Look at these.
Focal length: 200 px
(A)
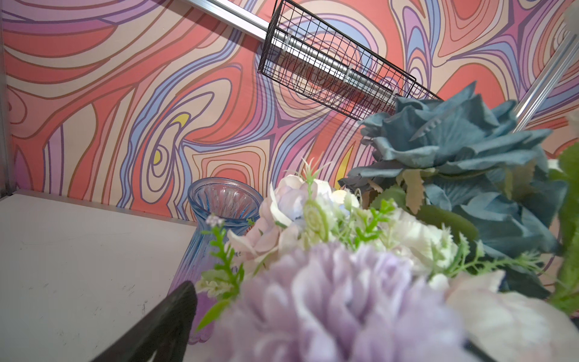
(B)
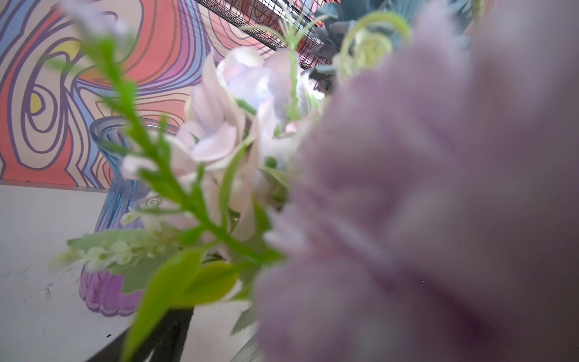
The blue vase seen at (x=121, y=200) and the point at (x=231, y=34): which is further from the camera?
Checking the blue vase seen at (x=121, y=200) against the point at (x=231, y=34), the farther from the camera turns out to be the point at (x=231, y=34).
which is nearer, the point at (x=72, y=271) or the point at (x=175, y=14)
Between the point at (x=72, y=271) and the point at (x=175, y=14), the one more in the foreground is the point at (x=72, y=271).
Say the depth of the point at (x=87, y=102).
As far as I can tell, the point at (x=87, y=102) is 37.6 centimetres from the camera.
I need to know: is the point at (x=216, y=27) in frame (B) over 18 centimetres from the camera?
Yes.
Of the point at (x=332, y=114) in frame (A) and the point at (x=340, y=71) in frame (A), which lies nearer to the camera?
When the point at (x=332, y=114) in frame (A) and the point at (x=340, y=71) in frame (A) are compared by distance to the camera, the closer is the point at (x=340, y=71) in frame (A).
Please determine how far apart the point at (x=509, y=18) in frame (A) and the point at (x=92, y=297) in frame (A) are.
The vector from the point at (x=509, y=18) in frame (A) to the point at (x=92, y=297) in frame (A) has a length of 106.1 centimetres.
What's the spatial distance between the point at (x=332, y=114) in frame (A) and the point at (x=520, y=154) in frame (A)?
The vector from the point at (x=332, y=114) in frame (A) to the point at (x=520, y=154) in frame (A) has a length of 45.8 centimetres.
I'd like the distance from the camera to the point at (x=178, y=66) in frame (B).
Looking through the camera, the point at (x=178, y=66) in frame (B) is about 41.7 centimetres away.
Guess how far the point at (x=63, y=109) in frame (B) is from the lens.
From where the picture was taken, the point at (x=63, y=109) in frame (B) is about 36.5 centimetres away.
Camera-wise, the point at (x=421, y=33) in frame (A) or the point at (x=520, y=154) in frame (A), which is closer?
In the comparison between the point at (x=421, y=33) in frame (A) and the point at (x=520, y=154) in frame (A), the closer to the camera is the point at (x=520, y=154) in frame (A).
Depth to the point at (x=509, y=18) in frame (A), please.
The point at (x=509, y=18) in frame (A) lies at roughly 52.7 centimetres from the camera.
